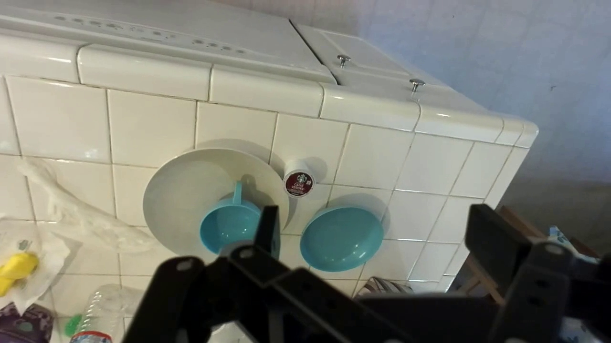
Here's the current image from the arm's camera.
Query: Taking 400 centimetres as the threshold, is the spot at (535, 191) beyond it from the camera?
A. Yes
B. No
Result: B
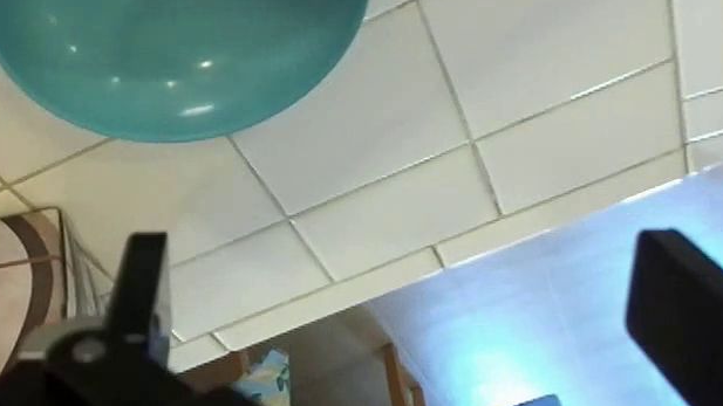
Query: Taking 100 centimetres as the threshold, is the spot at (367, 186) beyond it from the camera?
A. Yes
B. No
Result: B
